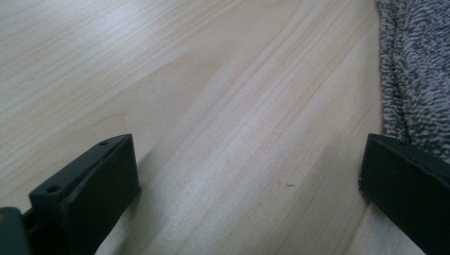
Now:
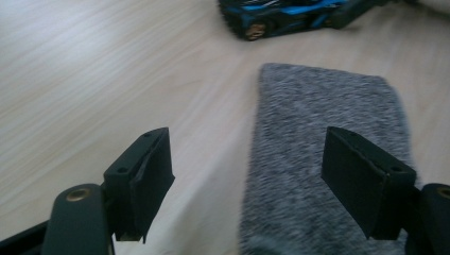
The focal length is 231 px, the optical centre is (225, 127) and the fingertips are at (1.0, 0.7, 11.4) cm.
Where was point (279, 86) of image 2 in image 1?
[420, 5]
